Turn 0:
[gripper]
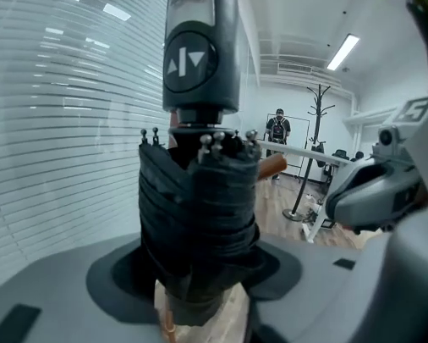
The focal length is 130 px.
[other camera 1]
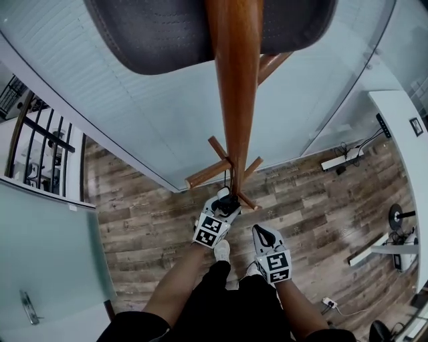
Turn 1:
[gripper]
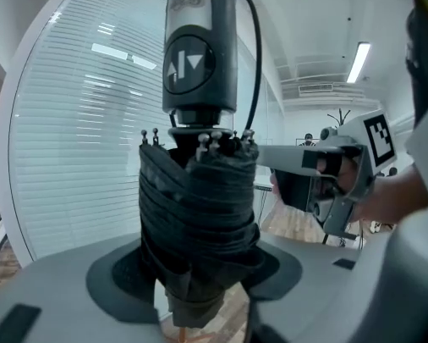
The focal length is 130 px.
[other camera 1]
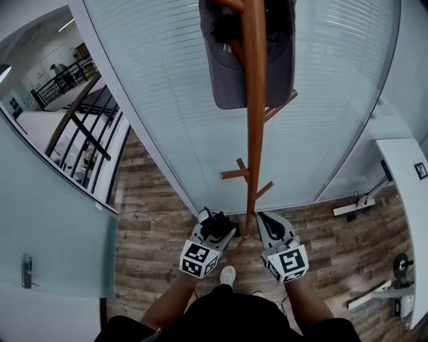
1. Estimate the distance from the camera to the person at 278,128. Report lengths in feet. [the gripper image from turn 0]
9.3
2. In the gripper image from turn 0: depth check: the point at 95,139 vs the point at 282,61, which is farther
point at 282,61
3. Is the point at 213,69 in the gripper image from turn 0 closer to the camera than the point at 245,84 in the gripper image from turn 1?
Yes.
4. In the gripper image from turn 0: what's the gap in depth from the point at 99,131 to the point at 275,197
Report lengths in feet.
6.1
